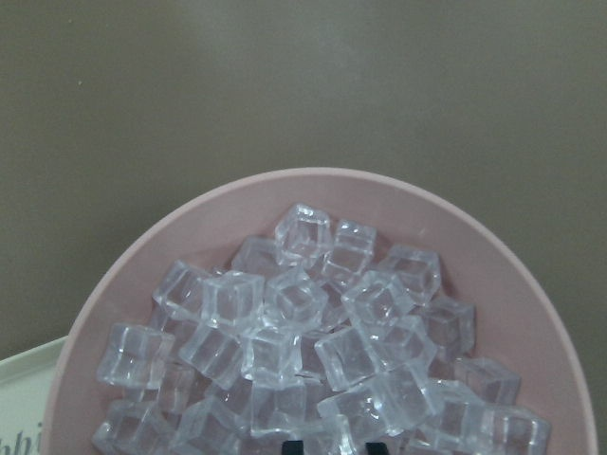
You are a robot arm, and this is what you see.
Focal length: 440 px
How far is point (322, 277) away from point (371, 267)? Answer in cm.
about 2.4 cm

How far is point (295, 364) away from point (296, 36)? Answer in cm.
about 24.9 cm

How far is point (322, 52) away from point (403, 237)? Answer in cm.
about 18.3 cm

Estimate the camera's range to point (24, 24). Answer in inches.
about 13.0 in

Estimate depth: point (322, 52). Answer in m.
about 0.331 m

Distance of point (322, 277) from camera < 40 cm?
yes

